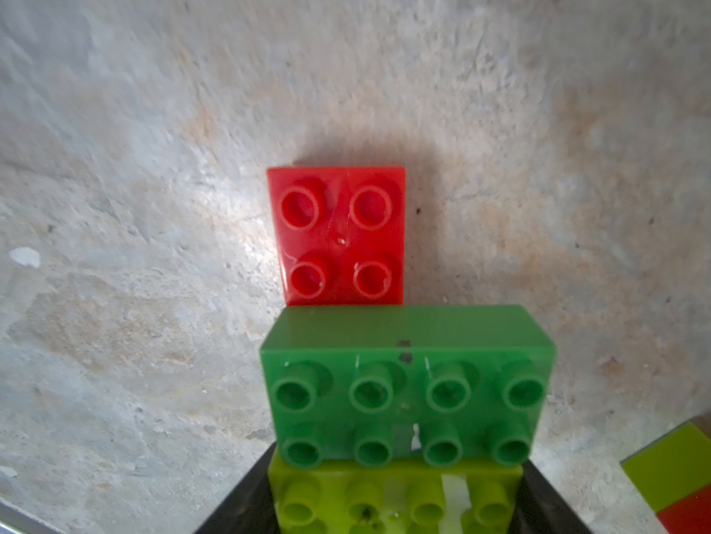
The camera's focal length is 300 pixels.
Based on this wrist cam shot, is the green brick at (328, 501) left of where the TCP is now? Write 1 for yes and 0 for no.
1
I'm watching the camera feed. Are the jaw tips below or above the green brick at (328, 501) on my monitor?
above
